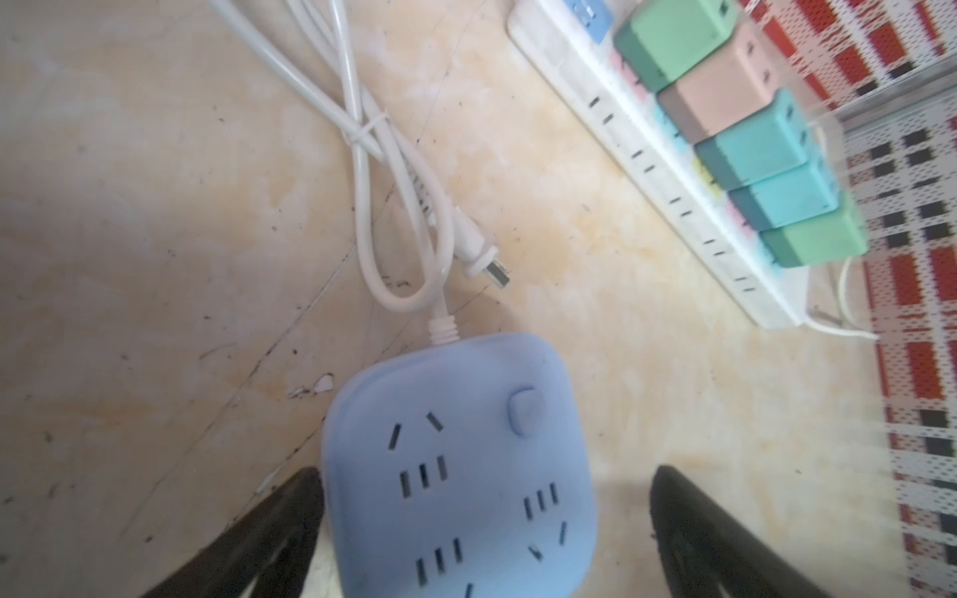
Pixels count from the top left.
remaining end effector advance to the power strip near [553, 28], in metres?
About 0.16 metres
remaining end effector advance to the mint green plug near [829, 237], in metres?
About 0.15 metres
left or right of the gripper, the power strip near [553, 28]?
Right
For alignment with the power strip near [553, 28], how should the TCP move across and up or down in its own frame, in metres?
Right by 0.04 metres, up by 0.13 metres
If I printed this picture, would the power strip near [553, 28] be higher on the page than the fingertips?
Yes
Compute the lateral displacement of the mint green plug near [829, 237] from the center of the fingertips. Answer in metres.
Right by 0.23 metres
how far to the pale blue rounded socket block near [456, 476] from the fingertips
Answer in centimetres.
About 2 centimetres
